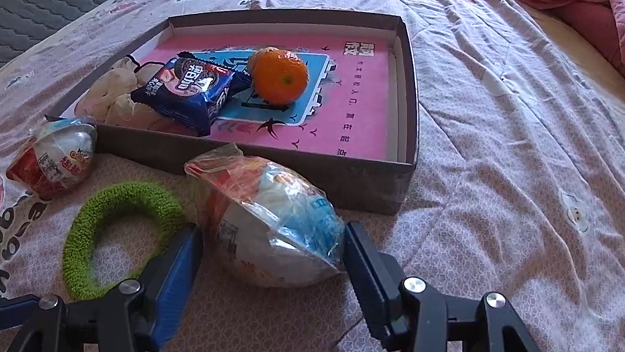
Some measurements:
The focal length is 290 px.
Operator: What's the distance from my viewpoint to the orange at column 280, row 73? No need to be exact.
Robot: 20 cm
Operator: For a 8 cm opening, is the orange at column 280, row 73 narrow enough? Write 1 for yes and 0 for no.
Robot: 1
Operator: How far is the blue snack packet at column 189, row 91 from where the picture was taken? No need to be exact.
Robot: 19 cm
